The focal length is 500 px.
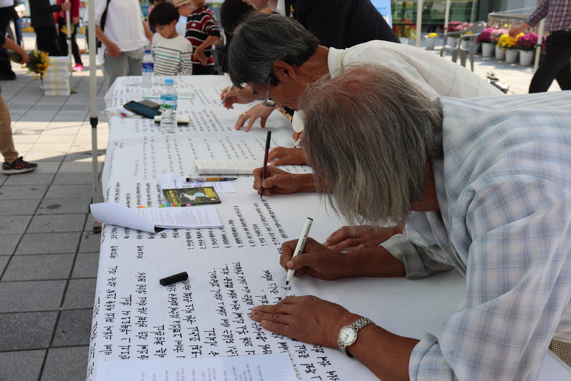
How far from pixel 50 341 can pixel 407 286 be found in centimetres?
158

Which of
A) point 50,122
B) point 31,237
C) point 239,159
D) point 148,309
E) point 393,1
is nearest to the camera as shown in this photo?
point 148,309

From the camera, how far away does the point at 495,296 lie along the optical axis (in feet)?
2.51

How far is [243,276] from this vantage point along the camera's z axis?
125 centimetres

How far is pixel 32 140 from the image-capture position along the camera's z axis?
5012mm

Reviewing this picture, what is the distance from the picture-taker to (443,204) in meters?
0.98

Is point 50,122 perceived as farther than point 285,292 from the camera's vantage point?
Yes

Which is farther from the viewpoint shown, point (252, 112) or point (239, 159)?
point (252, 112)

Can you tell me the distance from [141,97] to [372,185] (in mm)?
2693

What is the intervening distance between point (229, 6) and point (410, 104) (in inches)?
119

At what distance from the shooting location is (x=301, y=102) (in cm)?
115

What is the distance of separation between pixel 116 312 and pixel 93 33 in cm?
218

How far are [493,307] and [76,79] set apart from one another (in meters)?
9.06

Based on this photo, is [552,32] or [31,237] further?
[552,32]

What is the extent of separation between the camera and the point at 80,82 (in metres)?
8.41

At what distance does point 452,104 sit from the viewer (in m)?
1.01

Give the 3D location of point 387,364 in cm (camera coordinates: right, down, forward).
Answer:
(18, 31, 90)

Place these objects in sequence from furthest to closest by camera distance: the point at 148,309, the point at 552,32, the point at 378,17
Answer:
1. the point at 552,32
2. the point at 378,17
3. the point at 148,309

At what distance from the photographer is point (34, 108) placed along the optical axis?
6418mm

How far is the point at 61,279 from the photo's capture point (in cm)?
257

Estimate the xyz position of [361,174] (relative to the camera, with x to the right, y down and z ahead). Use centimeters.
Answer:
(14, -3, 90)

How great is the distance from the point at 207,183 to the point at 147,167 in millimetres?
298

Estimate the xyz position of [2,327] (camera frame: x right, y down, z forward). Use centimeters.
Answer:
(-121, 58, 216)
